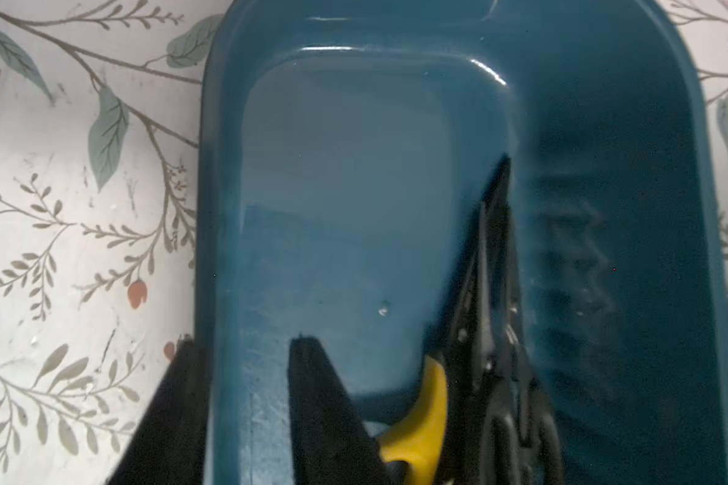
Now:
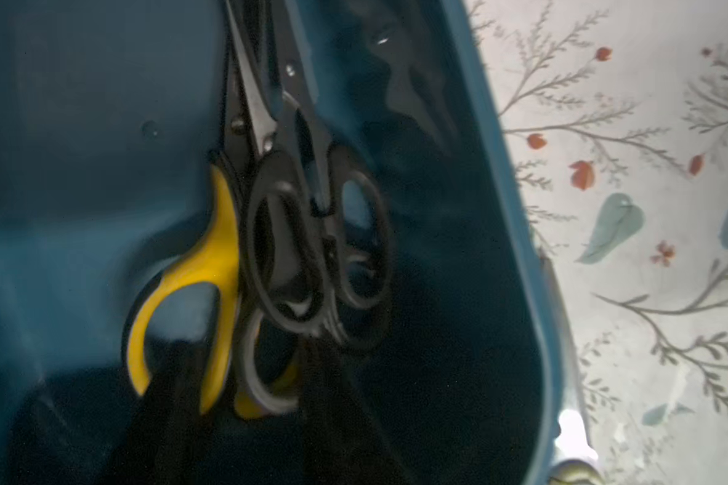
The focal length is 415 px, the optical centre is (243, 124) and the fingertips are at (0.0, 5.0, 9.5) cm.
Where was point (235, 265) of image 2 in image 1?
[437, 457]
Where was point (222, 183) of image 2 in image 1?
[441, 379]
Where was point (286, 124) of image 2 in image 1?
[505, 352]
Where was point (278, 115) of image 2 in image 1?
[498, 341]
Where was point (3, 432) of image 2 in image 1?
out of view
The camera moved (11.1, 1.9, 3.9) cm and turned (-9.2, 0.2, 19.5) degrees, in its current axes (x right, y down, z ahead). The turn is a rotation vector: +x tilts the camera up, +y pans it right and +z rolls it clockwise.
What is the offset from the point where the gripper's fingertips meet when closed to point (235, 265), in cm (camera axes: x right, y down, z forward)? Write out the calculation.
In image 1: (437, 457)
Lens distortion: small
Corrected for the turn = (437, 457) rotated by (9.2, -0.2, -19.5) degrees = (498, 288)
Disparity in x = 498 - 235 = 263 px
Pixels from centre = 498 - 243 = 255 px
Depth = (focal length × move right - pixels from centre × move ahead) / disparity = (415 × 11.1 - 255 × 3.9) / 263 = (4606.5 - 994.5) / 263 = 3612 / 263 = 13.7 cm
Right of the camera ≈ -0.2 cm
Down from the camera ≈ 4.4 cm
From the fingertips = (right, down, depth) - fingertips = (-0.2, 4.4, 13.7) - (0.0, 5.0, 9.5) = (-0.2, -0.6, 4.2) cm
Between the fingers? no
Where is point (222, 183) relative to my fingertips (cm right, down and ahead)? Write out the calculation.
In image 1: (441, 379)
Lens distortion: small
Corrected for the turn = (441, 379) rotated by (9.2, -0.2, -19.5) degrees = (484, 223)
Disparity in x = 484 - 222 = 262 px
Pixels from centre = 484 - 243 = 241 px
Depth = (focal length × move right - pixels from centre × move ahead) / disparity = (415 × 11.1 - 241 × 3.9) / 262 = (4606.5 - 939.9) / 262 = 3666.6 / 262 = 14.0 cm
Right of the camera ≈ -0.7 cm
Down from the camera ≈ 1.8 cm
From the fingertips = (right, down, depth) - fingertips = (-0.7, 1.8, 14.0) - (0.0, 5.0, 9.5) = (-0.7, -3.2, 4.5) cm
Between the fingers? no
